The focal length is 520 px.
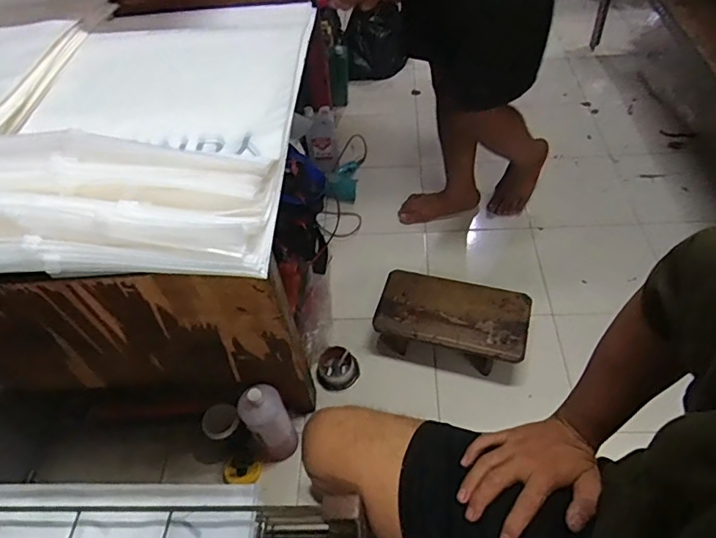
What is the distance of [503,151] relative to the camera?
1.42m

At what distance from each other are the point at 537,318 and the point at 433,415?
0.36 metres

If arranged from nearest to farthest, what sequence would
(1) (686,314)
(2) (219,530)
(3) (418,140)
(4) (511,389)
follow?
(1) (686,314)
(2) (219,530)
(4) (511,389)
(3) (418,140)

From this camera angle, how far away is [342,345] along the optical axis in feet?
4.02

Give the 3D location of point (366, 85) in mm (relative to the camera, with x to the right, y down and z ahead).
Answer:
(34, -731, 2054)

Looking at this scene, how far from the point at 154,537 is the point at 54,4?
0.77m

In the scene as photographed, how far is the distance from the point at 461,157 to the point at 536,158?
208mm

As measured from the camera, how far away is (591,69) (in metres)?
2.18

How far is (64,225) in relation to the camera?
0.43 m

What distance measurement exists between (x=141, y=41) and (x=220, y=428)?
72.3cm

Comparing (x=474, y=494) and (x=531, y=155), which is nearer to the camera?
(x=474, y=494)

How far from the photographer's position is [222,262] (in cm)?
42.2

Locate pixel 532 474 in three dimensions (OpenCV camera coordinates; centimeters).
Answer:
(16.6, 19.6, 49.1)

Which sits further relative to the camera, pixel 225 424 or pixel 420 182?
pixel 420 182

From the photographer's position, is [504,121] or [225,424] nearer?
[225,424]

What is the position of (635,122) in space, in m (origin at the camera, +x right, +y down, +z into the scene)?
(0.978, -0.514, 1.814)

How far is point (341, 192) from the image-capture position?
1.62 meters

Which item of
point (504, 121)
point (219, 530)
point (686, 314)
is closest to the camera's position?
point (686, 314)

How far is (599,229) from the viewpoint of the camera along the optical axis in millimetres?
1523

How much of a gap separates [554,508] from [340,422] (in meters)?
0.26

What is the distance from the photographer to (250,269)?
1.393ft

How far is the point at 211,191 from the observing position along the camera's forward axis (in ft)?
1.49

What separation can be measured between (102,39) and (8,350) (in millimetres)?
619
